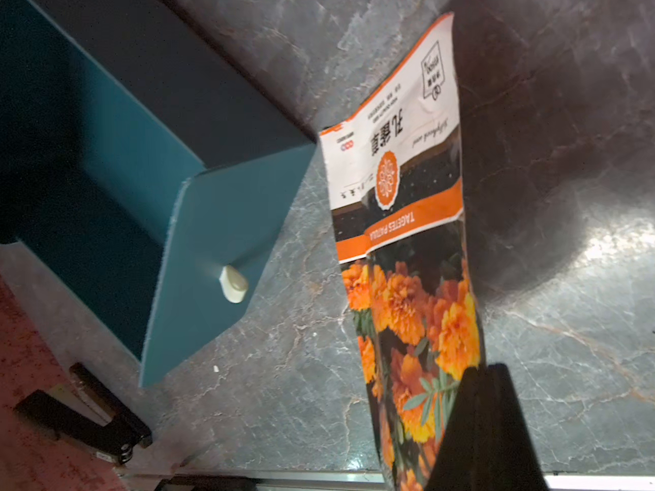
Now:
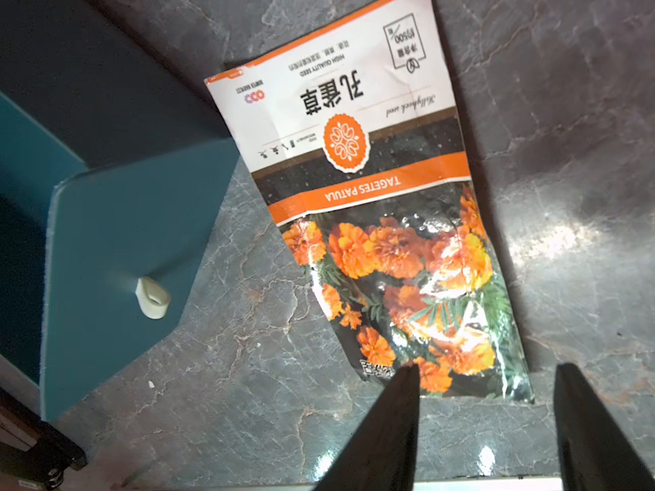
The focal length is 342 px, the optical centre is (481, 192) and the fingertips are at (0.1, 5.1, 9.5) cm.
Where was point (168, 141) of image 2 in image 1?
[260, 148]
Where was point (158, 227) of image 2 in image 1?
[244, 222]
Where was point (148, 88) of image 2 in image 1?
[243, 103]
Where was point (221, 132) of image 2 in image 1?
[298, 141]
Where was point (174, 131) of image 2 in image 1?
[262, 140]
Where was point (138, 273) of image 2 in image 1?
[224, 262]
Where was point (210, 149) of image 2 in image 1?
[289, 155]
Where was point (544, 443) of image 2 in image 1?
[579, 439]
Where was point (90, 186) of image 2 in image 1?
[206, 184]
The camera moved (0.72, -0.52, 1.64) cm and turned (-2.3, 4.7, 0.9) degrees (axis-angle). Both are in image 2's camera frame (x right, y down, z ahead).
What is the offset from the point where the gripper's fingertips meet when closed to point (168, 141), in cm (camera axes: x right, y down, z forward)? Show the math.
Match in image 1: (260, 148)
Lens distortion: small
With the camera's turn undone = (260, 148) rotated by (2.3, -4.7, -0.9) degrees = (216, 135)
Parallax in x = 216 - 168 = 48 px
Pixels from centre = 216 - 481 = -265 px
Depth = (focal length * move right - pixels from centre * move ahead) / parallax = (342 * 0.72 - (-265) * 1.64) / 48 = (246.24 - (-434.6)) / 48 = 680.84 / 48 = 14.2 cm
Right of the camera = (x - centre x) * depth / focal length = (168 - 481) * 14.2 / 342 = -13.0 cm
Down from the camera = (y - centre y) * depth / focal length = (141 - 192) * 14.2 / 342 = -2.1 cm
Offset = (right, down, depth) - fingertips = (-13.0, -2.1, 14.2) - (0.1, 5.1, 9.5) = (-13.1, -7.2, 4.7) cm
If I closed now, would that point be between the fingertips? no
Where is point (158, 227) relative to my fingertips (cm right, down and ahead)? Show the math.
Match in image 1: (244, 222)
Lens distortion: small
With the camera's turn undone = (244, 222) rotated by (2.3, -4.7, -0.9) degrees = (201, 214)
Parallax in x = 201 - 158 = 43 px
Pixels from centre = 201 - 481 = -280 px
Depth = (focal length * move right - pixels from centre * move ahead) / parallax = (342 * 0.72 - (-280) * 1.64) / 43 = (246.24 - (-459.2)) / 43 = 705.44 / 43 = 16.4 cm
Right of the camera = (x - centre x) * depth / focal length = (158 - 481) * 16.4 / 342 = -15.5 cm
Down from the camera = (y - centre y) * depth / focal length = (227 - 192) * 16.4 / 342 = 1.7 cm
Offset = (right, down, depth) - fingertips = (-15.5, 1.7, 16.4) - (0.1, 5.1, 9.5) = (-15.6, -3.4, 6.9) cm
If I closed now, would that point be between the fingertips? no
